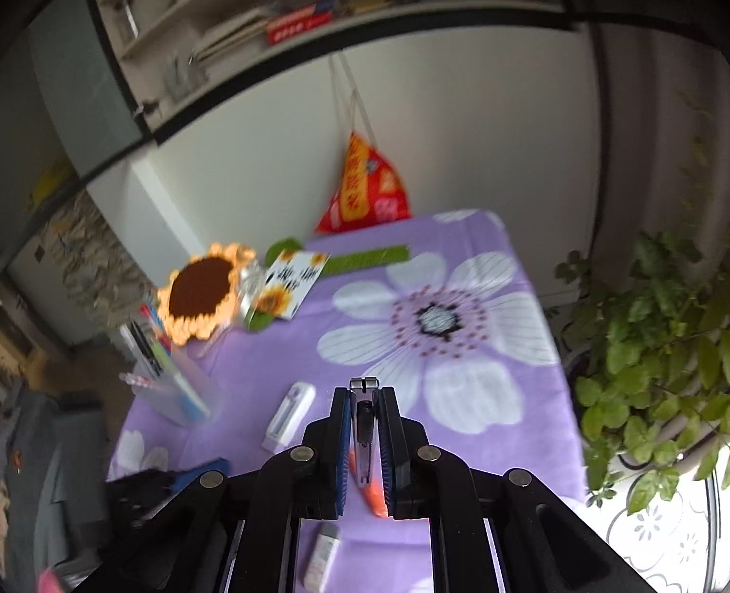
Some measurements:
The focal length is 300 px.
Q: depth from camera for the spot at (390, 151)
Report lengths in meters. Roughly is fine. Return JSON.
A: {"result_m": 0.57}
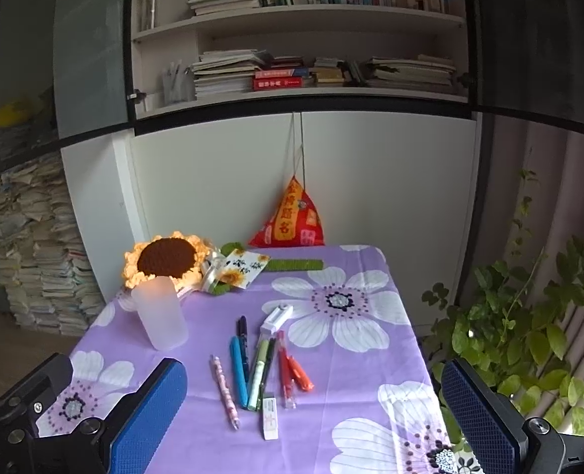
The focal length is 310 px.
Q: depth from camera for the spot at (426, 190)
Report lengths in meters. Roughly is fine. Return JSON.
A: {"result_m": 0.86}
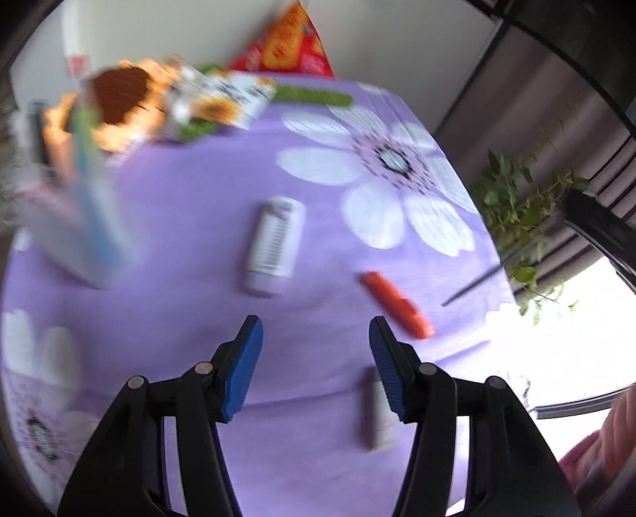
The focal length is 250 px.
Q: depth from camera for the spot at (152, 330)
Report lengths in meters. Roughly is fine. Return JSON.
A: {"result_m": 0.13}
